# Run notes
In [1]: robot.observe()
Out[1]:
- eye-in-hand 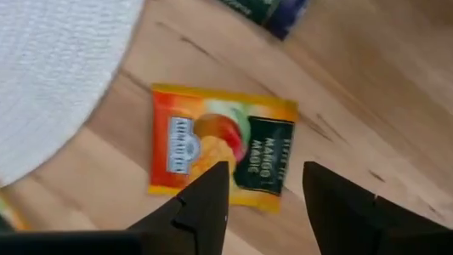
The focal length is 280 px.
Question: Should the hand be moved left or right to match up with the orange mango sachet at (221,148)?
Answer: left

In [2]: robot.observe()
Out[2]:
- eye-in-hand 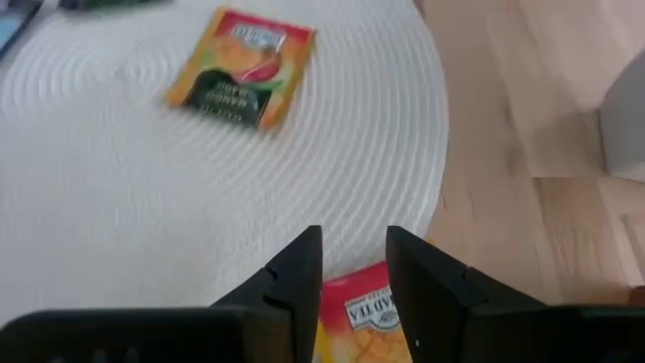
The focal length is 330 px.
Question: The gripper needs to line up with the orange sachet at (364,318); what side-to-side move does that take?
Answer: right 0.5 cm

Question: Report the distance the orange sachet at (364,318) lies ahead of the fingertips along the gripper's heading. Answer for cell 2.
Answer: roughly 1.2 cm

